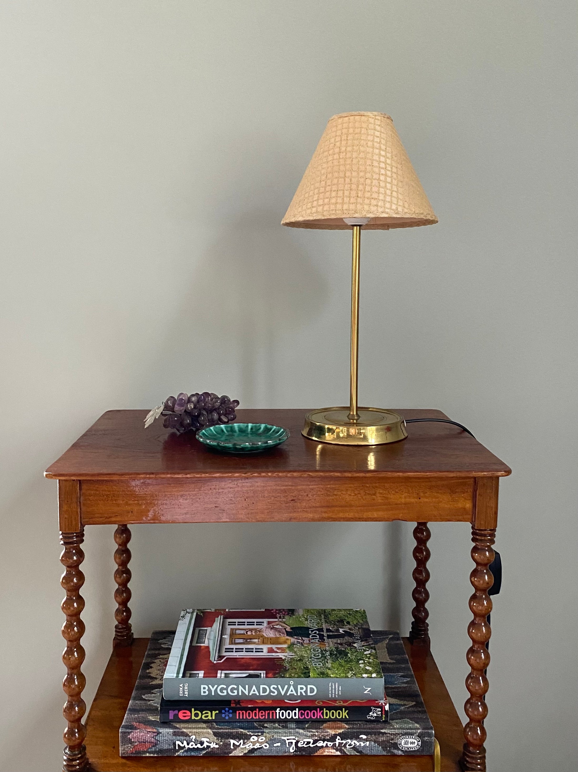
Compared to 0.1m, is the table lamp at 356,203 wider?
Yes.

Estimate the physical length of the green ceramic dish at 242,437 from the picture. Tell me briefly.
The real-world length of the green ceramic dish at 242,437 comes to approximately 0.11m.

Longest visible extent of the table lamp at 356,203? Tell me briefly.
Lengthwise, the table lamp at 356,203 comes in at around 0.37m.

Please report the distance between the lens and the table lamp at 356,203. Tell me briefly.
The table lamp at 356,203 has a depth from the camera of 1.17m.

